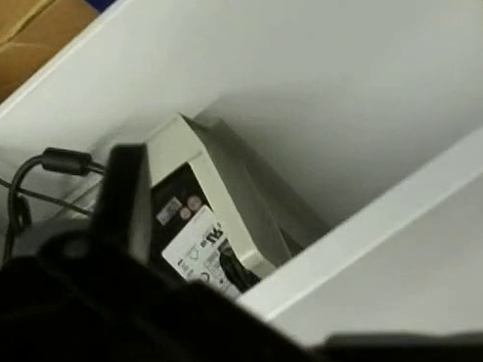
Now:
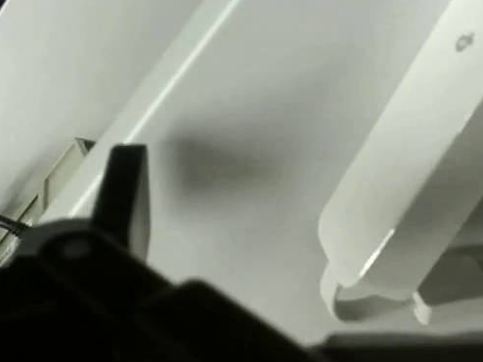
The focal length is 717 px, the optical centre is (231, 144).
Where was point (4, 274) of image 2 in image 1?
on the gripper
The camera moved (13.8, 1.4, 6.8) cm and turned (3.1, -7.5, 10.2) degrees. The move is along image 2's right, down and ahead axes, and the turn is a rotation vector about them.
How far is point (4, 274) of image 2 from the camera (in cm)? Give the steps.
Same point in image 1: it moves with the camera, so can't triangulate
Depth by eye ≈ 11.5 cm
